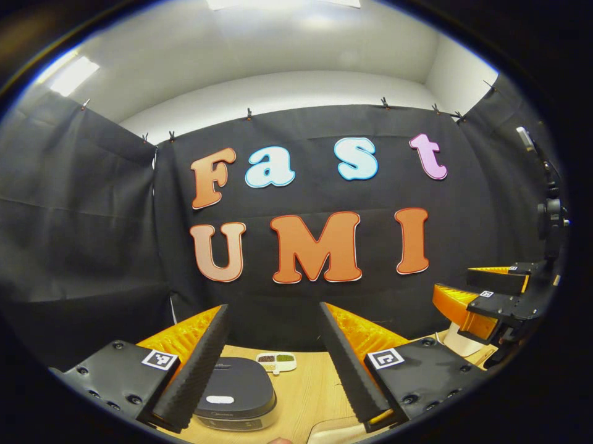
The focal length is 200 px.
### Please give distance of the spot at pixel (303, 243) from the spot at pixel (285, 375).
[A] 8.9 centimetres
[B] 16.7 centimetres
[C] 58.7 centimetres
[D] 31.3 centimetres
[C]

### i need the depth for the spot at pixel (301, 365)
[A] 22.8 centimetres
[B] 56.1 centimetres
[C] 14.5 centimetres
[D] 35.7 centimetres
[B]

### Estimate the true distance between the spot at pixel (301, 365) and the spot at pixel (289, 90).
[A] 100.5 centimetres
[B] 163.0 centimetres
[B]

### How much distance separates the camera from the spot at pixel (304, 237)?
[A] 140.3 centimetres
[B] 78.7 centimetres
[B]

